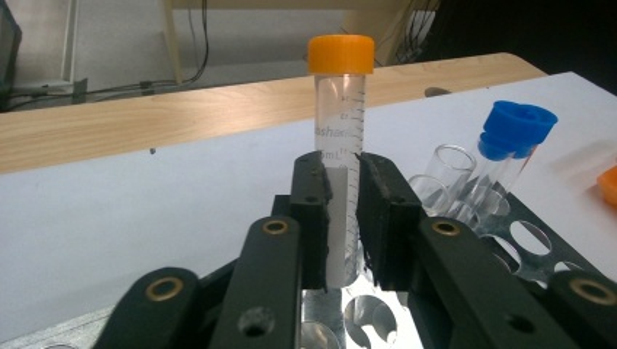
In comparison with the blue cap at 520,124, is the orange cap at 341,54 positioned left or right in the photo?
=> left
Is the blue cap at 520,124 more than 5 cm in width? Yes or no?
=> No.
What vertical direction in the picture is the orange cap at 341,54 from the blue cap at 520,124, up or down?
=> up
